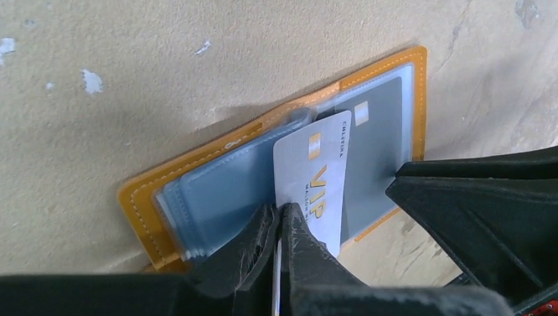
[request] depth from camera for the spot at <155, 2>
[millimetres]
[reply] 112
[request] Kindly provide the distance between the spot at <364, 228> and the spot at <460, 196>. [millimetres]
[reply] 65
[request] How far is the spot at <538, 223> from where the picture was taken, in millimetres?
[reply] 152
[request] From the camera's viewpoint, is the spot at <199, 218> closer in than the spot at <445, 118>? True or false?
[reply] True
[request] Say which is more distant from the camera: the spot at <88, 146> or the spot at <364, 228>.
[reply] spot at <364, 228>
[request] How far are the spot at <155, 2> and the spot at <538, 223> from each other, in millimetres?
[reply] 175
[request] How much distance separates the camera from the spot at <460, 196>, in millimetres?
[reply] 168
